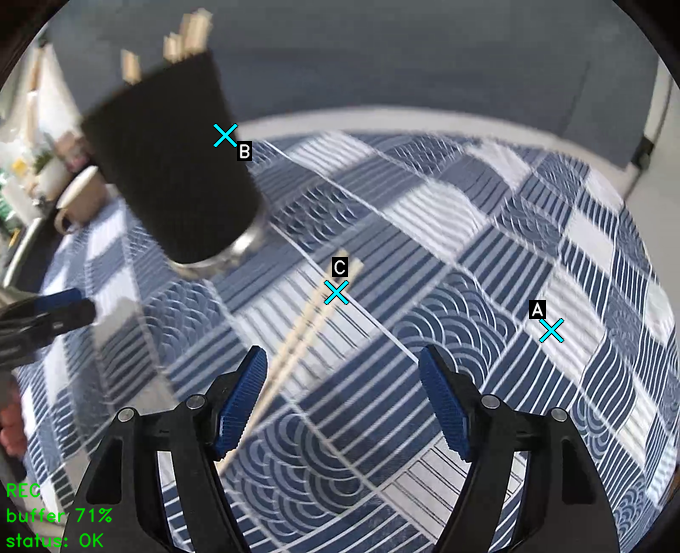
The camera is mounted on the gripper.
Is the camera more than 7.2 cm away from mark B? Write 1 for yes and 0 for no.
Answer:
1
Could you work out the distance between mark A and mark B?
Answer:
27.4 cm
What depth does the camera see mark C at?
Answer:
18.3 cm
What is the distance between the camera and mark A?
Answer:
14.9 cm
